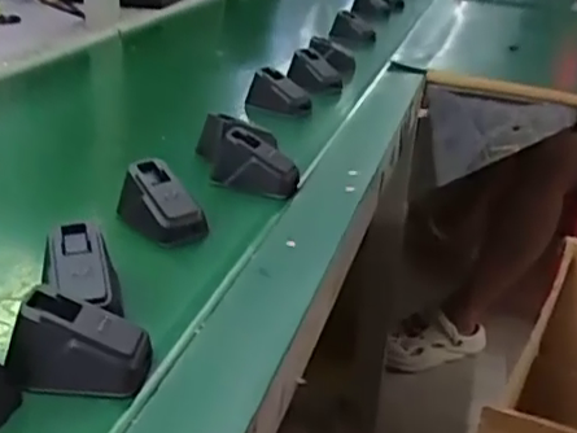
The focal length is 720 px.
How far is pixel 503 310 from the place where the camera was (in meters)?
1.585

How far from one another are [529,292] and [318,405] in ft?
1.814

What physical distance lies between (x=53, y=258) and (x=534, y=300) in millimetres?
1346

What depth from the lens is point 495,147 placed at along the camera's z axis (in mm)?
948

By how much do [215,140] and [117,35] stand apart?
566mm

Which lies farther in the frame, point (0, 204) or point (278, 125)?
point (0, 204)

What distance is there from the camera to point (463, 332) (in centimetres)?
154.3

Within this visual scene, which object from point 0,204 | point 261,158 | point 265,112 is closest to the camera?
point 261,158

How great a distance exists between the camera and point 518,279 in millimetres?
1505

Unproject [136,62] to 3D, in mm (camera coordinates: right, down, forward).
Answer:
(-234, -237, 1122)

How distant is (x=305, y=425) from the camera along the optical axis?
127.2 cm

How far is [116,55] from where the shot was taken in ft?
3.662

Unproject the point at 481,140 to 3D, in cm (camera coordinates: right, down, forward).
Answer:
(25.2, -9.9, 93.9)

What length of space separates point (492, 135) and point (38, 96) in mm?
717

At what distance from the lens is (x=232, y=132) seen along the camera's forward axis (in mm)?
610

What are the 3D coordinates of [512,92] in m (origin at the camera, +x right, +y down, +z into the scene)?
(0.285, -0.157, 0.915)

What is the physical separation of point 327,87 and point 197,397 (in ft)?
1.791

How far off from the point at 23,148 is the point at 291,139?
57.1 cm

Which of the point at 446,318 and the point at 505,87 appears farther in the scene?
the point at 446,318

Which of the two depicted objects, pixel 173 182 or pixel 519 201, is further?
pixel 519 201

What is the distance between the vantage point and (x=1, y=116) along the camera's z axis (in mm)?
1189

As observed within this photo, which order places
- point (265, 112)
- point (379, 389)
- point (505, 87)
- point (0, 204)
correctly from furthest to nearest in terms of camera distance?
point (379, 389) → point (0, 204) → point (505, 87) → point (265, 112)

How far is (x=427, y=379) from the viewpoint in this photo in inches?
59.61
